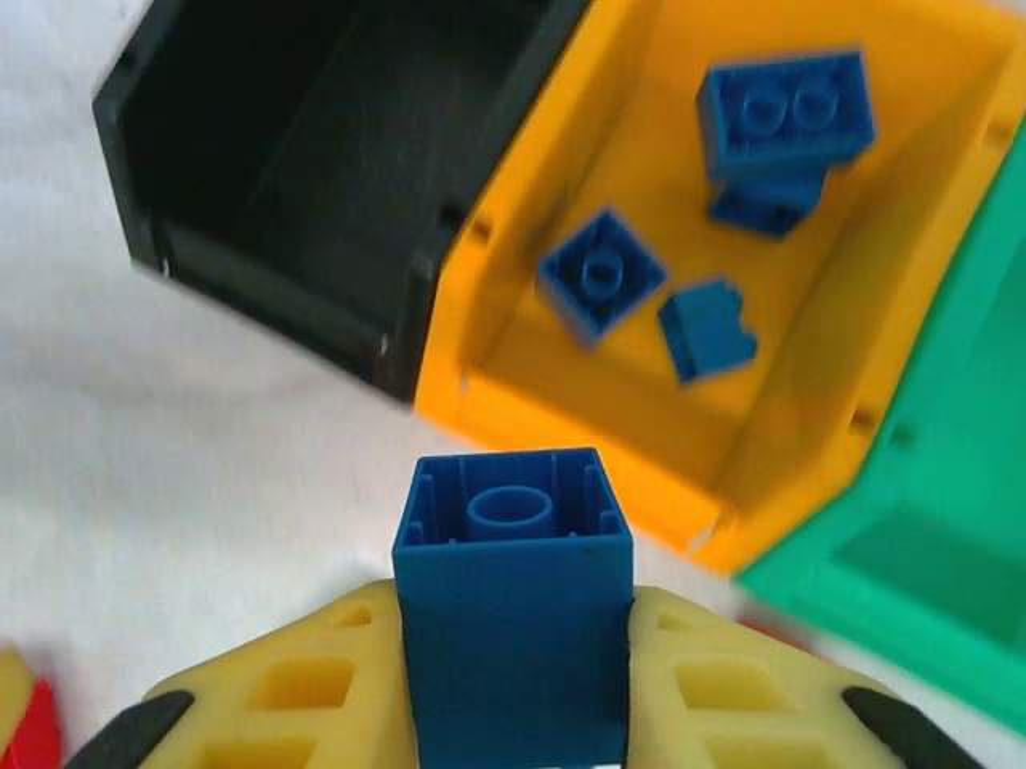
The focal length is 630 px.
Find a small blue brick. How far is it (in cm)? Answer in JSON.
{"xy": [699, 319], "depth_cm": 21.1}
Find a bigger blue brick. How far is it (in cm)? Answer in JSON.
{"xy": [515, 545], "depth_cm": 8.3}
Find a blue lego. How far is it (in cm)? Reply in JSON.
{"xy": [600, 273], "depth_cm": 21.7}
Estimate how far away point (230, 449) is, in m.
0.254
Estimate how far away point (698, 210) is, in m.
0.248
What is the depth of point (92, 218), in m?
0.268
